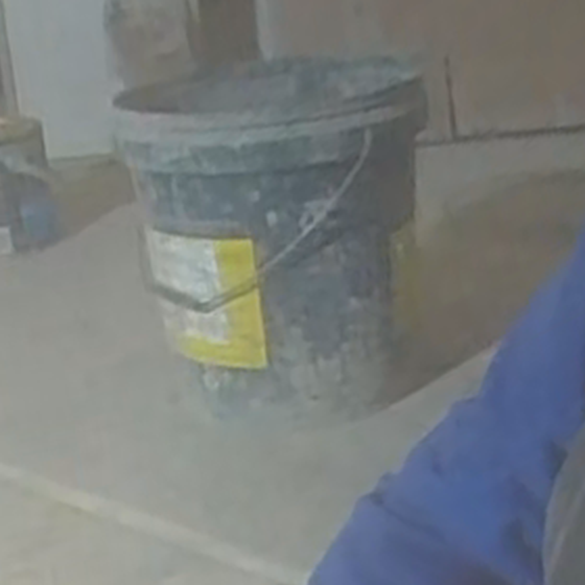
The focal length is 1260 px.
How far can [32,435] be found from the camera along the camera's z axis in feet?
4.523

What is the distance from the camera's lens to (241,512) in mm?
1188

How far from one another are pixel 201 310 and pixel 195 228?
0.260 ft

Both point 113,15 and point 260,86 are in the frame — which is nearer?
point 260,86

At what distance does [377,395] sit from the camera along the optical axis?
1.314m

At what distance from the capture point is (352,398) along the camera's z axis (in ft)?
4.289

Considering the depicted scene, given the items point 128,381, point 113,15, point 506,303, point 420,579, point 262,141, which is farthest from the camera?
point 113,15

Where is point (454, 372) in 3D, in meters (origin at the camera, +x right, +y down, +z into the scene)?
(0.179, 0.089, 1.392)

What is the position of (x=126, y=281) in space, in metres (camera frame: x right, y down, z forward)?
(-0.237, -0.016, 1.808)

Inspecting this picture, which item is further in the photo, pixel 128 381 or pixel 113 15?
pixel 113 15

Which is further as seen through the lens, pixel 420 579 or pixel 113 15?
pixel 113 15

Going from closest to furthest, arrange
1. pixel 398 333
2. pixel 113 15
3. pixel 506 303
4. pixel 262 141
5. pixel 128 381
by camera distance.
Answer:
1. pixel 262 141
2. pixel 398 333
3. pixel 128 381
4. pixel 506 303
5. pixel 113 15

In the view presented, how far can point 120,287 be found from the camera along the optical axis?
5.889 feet

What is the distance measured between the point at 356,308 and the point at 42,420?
1.296 ft

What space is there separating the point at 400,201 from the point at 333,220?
87mm

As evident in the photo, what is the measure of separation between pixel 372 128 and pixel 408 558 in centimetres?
81.7

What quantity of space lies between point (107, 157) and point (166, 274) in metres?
1.382

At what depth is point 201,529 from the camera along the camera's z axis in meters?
1.167

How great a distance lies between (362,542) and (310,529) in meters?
0.688

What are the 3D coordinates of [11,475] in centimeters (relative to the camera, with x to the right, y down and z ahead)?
(-29.4, 19.1, 130.4)

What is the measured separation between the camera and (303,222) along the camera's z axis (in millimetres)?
1191

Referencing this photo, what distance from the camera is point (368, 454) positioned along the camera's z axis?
125.2cm

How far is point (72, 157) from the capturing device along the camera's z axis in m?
2.600
